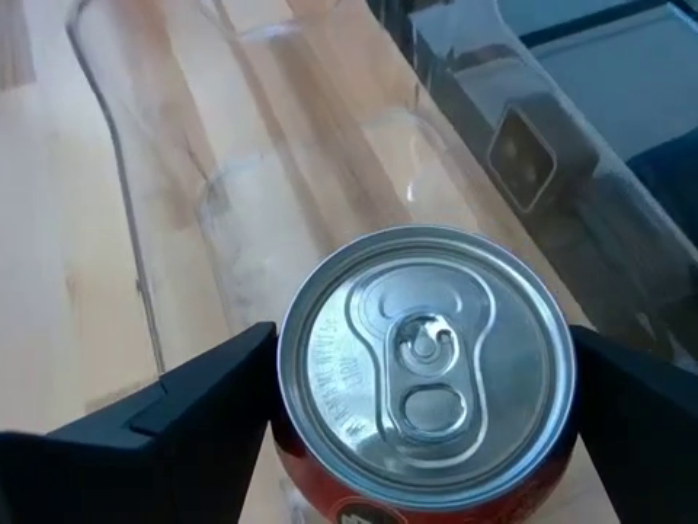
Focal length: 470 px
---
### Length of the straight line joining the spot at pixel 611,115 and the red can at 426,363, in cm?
142.7

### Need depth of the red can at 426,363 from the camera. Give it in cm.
8.2

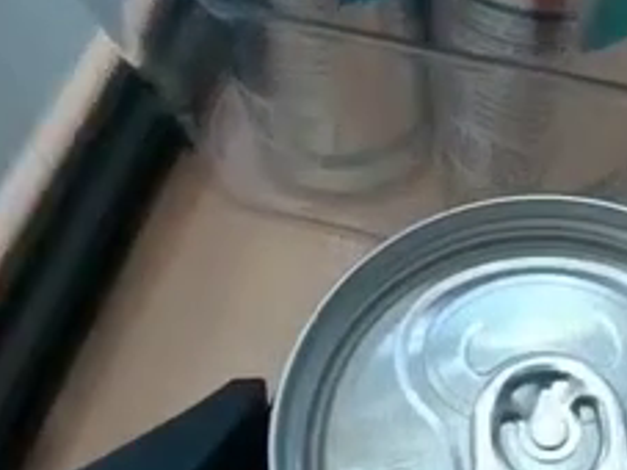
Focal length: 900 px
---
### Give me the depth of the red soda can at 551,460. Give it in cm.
7.8

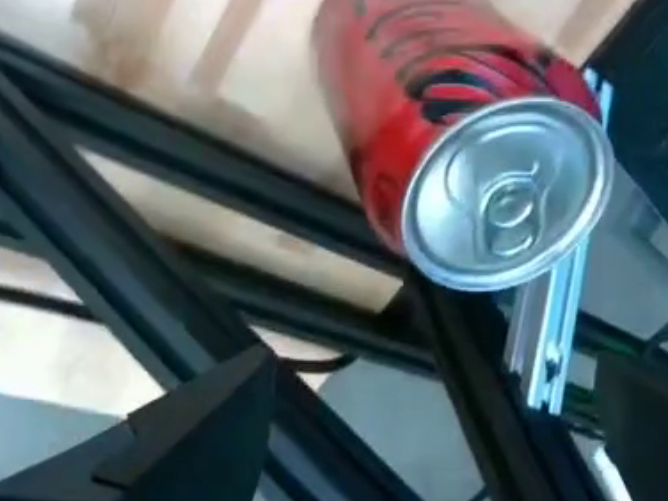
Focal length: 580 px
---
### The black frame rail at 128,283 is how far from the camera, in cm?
15.7

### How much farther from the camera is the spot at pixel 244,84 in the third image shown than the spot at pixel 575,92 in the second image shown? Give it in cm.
4.9

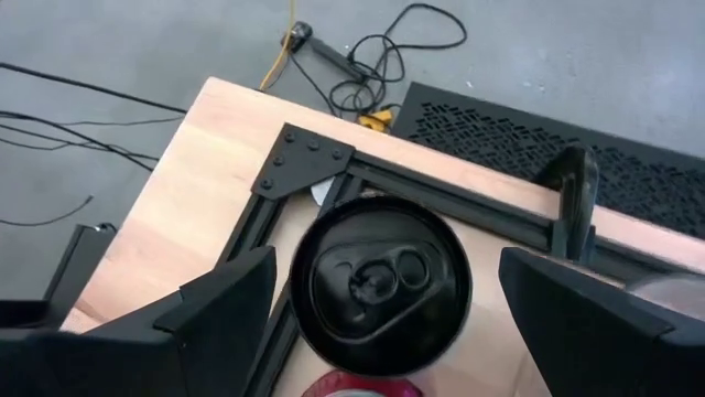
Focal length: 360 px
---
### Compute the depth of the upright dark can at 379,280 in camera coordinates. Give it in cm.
10.6

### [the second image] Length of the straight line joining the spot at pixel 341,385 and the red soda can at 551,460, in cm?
2.1

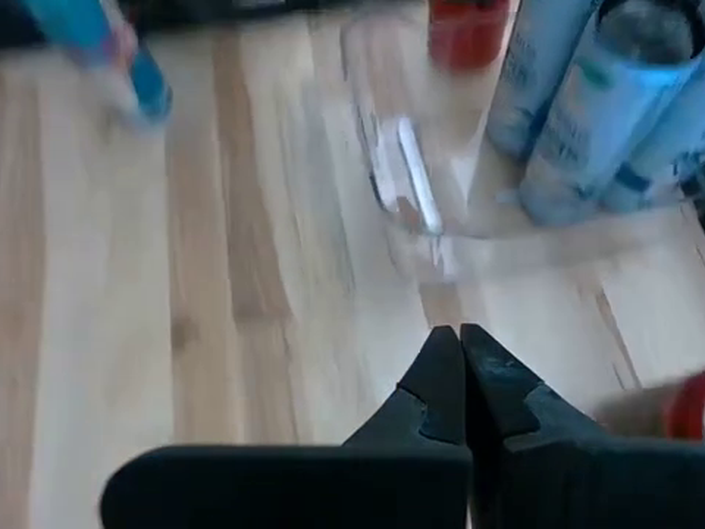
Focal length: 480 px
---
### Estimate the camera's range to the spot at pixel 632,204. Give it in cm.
31.3

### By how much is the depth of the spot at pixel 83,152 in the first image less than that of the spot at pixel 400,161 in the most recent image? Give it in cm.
9.3

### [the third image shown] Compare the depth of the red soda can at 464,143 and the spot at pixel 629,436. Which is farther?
red soda can at 464,143

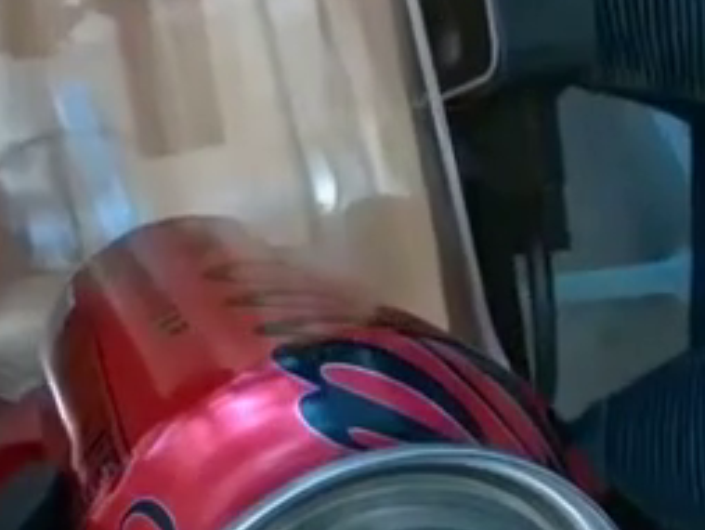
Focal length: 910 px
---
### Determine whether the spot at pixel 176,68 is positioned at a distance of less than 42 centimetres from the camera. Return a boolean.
true

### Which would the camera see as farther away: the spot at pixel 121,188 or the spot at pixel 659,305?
spot at pixel 659,305

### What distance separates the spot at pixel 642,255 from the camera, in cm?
112.1

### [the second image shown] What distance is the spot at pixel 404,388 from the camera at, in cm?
8.5

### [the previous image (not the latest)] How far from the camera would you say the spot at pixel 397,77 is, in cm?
41.9

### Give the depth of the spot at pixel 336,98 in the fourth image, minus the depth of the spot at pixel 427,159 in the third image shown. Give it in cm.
113.5

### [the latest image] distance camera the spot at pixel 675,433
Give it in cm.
59.9

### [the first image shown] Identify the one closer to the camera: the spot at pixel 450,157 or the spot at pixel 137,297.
spot at pixel 137,297

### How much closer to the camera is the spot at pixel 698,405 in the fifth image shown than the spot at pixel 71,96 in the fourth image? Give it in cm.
128.9

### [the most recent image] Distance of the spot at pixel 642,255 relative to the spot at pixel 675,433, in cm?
55.2

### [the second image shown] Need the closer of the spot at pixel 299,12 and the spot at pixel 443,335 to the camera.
spot at pixel 443,335

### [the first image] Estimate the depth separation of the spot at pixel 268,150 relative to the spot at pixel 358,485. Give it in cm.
21.5

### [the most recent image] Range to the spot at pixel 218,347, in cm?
10.0

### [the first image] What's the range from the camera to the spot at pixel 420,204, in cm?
26.6

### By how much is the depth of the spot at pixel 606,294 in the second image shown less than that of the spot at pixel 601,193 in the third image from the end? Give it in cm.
43.4

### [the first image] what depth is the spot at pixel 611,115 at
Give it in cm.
124.8

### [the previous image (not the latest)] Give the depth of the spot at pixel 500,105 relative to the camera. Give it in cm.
34.4

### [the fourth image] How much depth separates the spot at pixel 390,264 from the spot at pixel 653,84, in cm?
100.7

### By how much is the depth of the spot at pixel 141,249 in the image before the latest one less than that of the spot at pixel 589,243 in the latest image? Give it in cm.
73.6

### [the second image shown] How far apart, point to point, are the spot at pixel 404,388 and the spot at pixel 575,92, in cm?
12.8

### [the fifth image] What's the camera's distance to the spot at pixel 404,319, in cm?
33.3

